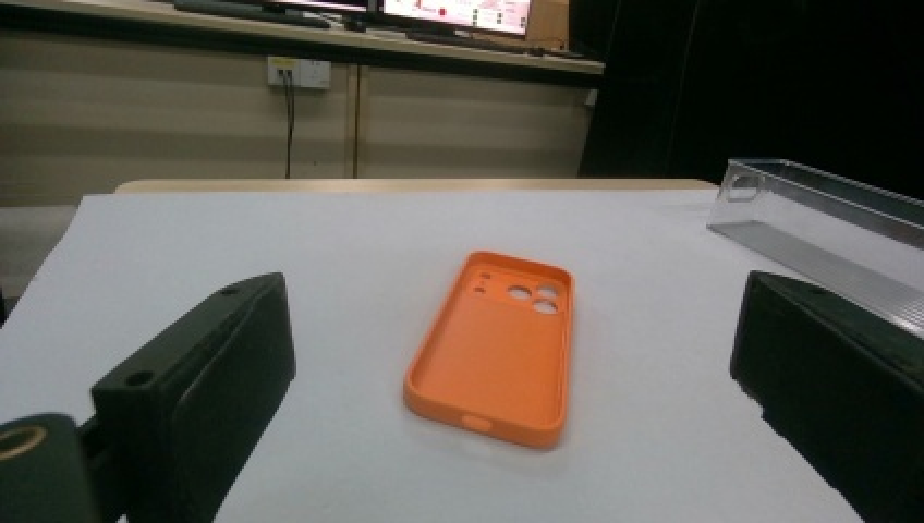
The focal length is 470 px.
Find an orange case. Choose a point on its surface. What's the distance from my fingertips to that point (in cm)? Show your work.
Where the fingertips would meet: at (505, 288), depth ≈ 11.2 cm
Orange case: at (487, 380), depth ≈ 23.7 cm
Forward = object depth - fingertip depth = 23.7 - 11.2 = 12.5 cm
Right of the fingertips ≈ 0.3 cm
Down from the fingertips ≈ 5.3 cm
Distance = √(forward² + right² + down²) = √(12.5² + 0.3² + 5.3²) = 13.6 cm
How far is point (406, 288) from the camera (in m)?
0.304
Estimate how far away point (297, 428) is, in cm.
19.5
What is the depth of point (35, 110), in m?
1.112
